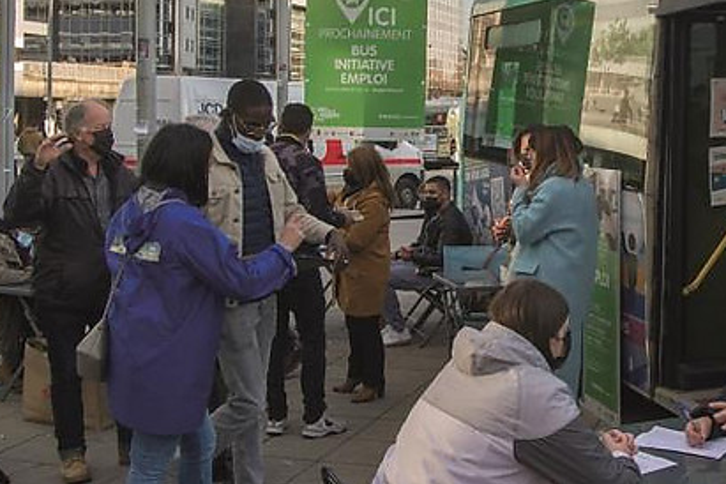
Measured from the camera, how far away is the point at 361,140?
11.4 meters

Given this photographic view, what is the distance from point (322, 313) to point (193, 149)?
2493 millimetres

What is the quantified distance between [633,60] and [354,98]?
4.97 m

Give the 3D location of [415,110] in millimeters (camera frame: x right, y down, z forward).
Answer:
(521, -1285, 10908)

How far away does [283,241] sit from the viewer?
14.9 ft

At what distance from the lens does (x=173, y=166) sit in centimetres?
440

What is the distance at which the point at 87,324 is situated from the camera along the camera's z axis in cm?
629

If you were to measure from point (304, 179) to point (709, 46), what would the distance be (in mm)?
2528

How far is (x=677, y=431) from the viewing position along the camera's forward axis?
384 cm

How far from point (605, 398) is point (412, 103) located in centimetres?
515

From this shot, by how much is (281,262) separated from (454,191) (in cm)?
673

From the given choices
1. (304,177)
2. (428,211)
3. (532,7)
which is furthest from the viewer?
(428,211)

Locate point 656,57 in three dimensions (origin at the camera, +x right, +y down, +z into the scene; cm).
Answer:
(157, -99, 586)

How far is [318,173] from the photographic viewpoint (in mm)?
7001

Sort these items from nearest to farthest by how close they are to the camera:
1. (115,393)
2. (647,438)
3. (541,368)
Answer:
(541,368) → (647,438) → (115,393)

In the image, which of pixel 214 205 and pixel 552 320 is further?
pixel 214 205

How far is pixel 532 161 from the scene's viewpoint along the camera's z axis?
550cm

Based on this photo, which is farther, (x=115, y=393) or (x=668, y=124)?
(x=668, y=124)

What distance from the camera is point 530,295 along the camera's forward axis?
3251mm

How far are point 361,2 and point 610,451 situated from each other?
795 cm

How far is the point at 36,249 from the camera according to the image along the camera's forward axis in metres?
6.08

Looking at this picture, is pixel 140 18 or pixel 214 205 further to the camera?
pixel 140 18

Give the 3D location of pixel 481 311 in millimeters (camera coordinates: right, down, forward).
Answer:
(935, 547, 8807)
